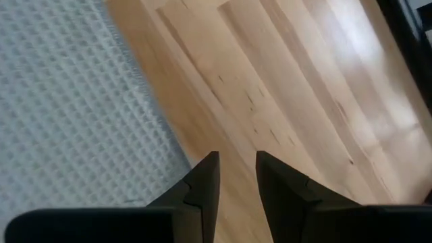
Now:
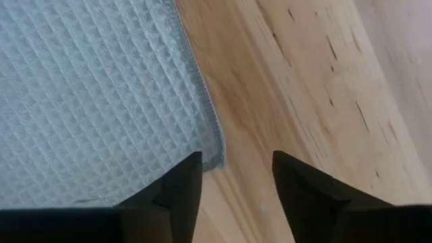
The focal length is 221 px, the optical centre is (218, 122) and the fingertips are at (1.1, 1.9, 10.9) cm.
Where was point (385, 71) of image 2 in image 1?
[280, 107]
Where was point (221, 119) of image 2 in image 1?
[187, 153]
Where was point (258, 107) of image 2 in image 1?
[211, 141]
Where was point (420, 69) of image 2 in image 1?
[297, 104]
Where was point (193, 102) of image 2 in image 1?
[164, 145]
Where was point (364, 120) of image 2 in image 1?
[277, 140]
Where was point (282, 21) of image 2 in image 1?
[216, 83]
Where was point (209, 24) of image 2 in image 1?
[170, 89]
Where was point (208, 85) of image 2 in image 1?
[174, 130]
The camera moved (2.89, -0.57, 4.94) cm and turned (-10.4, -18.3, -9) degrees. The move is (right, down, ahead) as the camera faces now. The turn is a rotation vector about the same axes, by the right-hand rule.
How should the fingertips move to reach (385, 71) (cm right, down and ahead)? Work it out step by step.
Same point in image 1: (280, 107)
Lens distortion: small
Corrected for the turn = (280, 107) rotated by (10.4, 18.3, 9) degrees = (376, 78)
Shift in x = 376 - 385 = -9 px, too small to triangulate
Estimated depth ≈ 12.2 cm
Right of the camera ≈ 9.4 cm
Down from the camera ≈ -2.9 cm
From the fingertips = (right, down, depth) - fingertips = (9.4, -2.9, 12.2) - (1.1, 1.9, 10.9) = (8.3, -4.8, 1.3) cm
Would the fingertips close on that exact spot? no
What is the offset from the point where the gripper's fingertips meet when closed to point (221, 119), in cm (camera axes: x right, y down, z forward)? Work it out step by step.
Same point in image 1: (187, 153)
Lens distortion: small
Corrected for the turn = (187, 153) rotated by (10.4, 18.3, 9) degrees = (257, 113)
Shift in x = 257 - 221 = 36 px
Pixels from centre = 257 - 218 = 39 px
Depth = (focal length · move right - pixels from centre · move ahead) / shift = (221 · 2.89 - 39 · 4.94) / 36 = (638.69 - 192.66) / 36 = 446.03 / 36 = 12.4 cm
Right of the camera = (x - centre x) · depth / focal length = (221 - 218) · 12.4 / 221 = 0.2 cm
Down from the camera = (y - centre y) · depth / focal length = (119 - 122) · 12.4 / 221 = -0.2 cm
From the fingertips = (right, down, depth) - fingertips = (0.2, -0.2, 12.4) - (1.1, 1.9, 10.9) = (-0.9, -2.1, 1.5) cm
Would the fingertips close on that exact spot? no
